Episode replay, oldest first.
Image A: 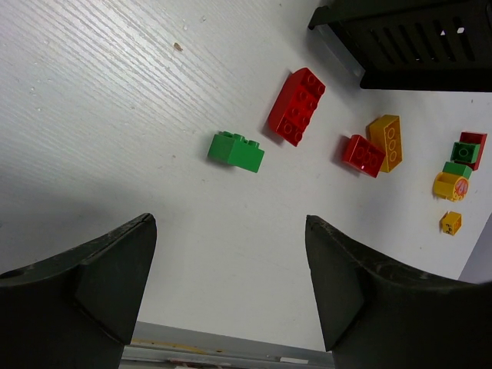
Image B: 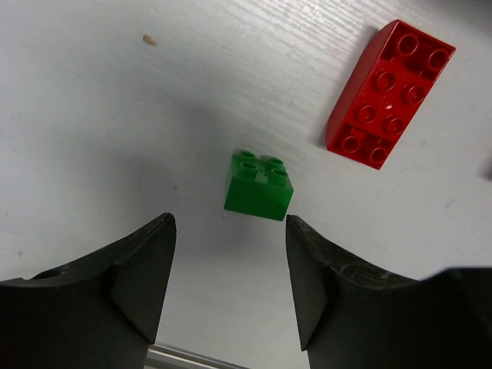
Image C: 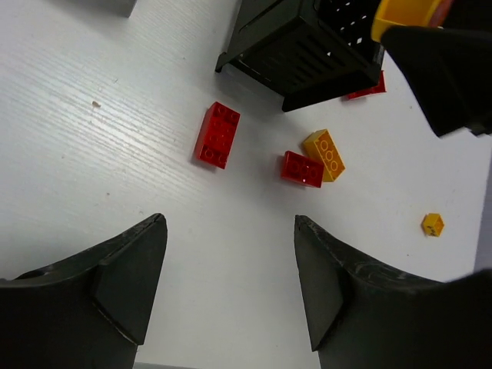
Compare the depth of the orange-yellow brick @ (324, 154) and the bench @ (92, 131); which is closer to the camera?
The bench is the nearer one.
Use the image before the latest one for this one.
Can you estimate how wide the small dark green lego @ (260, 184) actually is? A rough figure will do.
About 0.03 m.
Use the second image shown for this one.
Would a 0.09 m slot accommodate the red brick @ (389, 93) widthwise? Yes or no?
Yes
